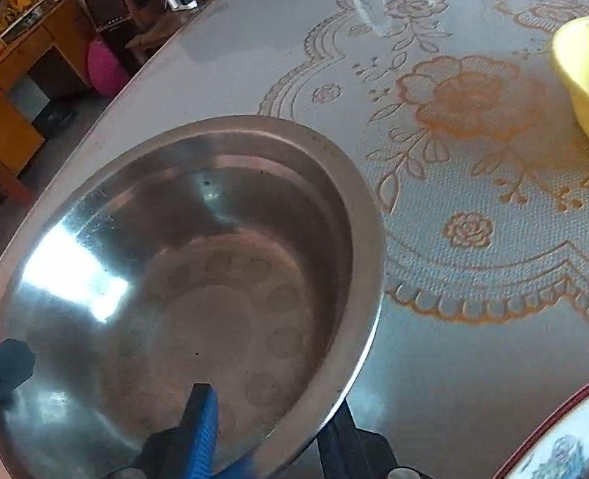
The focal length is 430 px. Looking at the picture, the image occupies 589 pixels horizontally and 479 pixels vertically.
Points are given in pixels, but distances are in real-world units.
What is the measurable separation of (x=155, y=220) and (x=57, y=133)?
2.86 metres

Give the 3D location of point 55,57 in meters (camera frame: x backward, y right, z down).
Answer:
(-2.356, -1.539, -1.248)

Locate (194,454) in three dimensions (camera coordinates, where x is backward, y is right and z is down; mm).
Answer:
(-83, -21, 47)

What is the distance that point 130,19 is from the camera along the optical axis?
6.911 feet

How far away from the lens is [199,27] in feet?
1.50

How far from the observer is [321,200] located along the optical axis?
154 mm

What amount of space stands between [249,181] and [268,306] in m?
0.05

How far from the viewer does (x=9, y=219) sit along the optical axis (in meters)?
2.15

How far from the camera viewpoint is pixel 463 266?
16.8 centimetres

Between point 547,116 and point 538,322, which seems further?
point 547,116

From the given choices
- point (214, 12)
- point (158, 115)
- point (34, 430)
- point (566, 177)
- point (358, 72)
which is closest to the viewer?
point (34, 430)

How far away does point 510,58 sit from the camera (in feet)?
0.79

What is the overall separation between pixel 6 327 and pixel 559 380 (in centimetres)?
22.6

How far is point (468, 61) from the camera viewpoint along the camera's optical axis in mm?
251

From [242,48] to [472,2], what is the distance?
0.21m

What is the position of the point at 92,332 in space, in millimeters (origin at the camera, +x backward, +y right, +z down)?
(-178, -92, 41)

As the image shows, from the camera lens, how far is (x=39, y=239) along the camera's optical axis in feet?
0.58

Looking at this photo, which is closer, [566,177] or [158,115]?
[566,177]

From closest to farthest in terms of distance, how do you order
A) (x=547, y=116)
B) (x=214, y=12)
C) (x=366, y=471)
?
(x=366, y=471)
(x=547, y=116)
(x=214, y=12)

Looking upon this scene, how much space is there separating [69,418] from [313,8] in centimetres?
39.2

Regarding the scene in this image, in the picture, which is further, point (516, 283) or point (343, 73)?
point (343, 73)

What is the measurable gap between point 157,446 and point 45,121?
10.113ft

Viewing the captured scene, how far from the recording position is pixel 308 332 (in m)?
0.16
